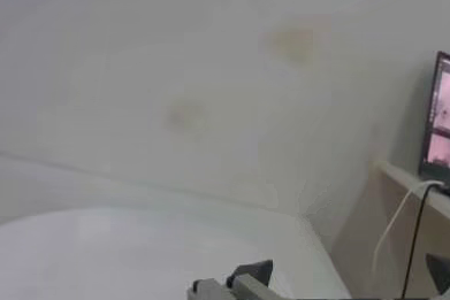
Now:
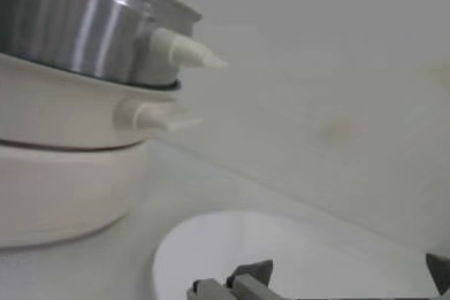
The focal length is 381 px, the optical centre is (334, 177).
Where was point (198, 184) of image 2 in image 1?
[30, 190]
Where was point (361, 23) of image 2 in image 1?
[185, 0]
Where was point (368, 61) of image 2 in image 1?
[201, 38]
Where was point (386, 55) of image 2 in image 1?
[218, 30]
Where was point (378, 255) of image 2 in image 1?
[243, 226]
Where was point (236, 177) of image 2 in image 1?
[83, 176]
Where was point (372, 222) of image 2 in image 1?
[241, 196]
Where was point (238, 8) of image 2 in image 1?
out of view
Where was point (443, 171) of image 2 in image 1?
[300, 136]
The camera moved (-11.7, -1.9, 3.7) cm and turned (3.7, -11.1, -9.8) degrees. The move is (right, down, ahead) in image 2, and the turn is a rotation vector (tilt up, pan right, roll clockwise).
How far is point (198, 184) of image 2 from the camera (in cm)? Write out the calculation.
Match in image 1: (30, 190)
Lens distortion: too large to triangulate
Estimated depth ≈ 56.2 cm
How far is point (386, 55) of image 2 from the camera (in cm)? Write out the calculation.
Match in image 1: (218, 30)
Lens distortion: small
Without the rotation = (218, 30) rotated by (-3.7, 11.1, 9.8) degrees = (319, 51)
Shift in x = 319 − 386 = -67 px
Pixels from centre = 319 − 334 = -15 px
Depth = (focal length × move right − pixels from centre × move ahead) ÷ shift = (381 × (-11.7) − (-15) × 3.7) ÷ (-67) = (-4457.7 − (-55.5)) ÷ (-67) = -4402.2 ÷ (-67) = 65.7 cm
